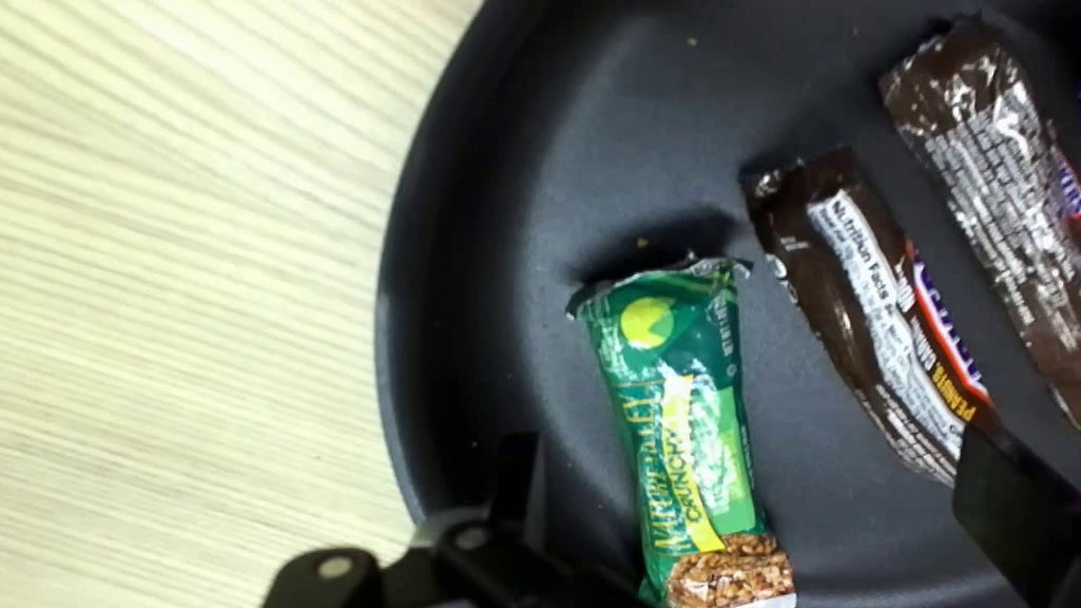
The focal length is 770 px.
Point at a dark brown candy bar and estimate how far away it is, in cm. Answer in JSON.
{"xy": [831, 235], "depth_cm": 19.7}
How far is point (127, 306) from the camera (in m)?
0.237
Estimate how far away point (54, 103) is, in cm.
20.8
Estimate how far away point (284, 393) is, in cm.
25.2
